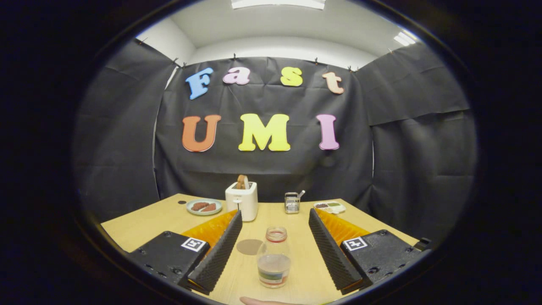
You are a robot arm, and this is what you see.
[request] What depth would a depth sensor at the camera report for the surface at [293, 214]? (Unit: cm)
[reply] 60.1
[request] I'm trying to figure out if the round brown coaster at [250, 246] or the white toaster at [242, 200] is closer to the camera. Which?
[reply] round brown coaster
[request] The small metal container at [291, 202] is it farther from camera than the surface at [247, 69]? True or false?
[reply] False
[request] Work out how far the white tray at [330, 207] is from the camera's viewpoint. (Unit: cm)
[reply] 65.6
[request] How far away does the surface at [335, 98] sit from the point where this was shot? (Unit: cm)
[reply] 96.8
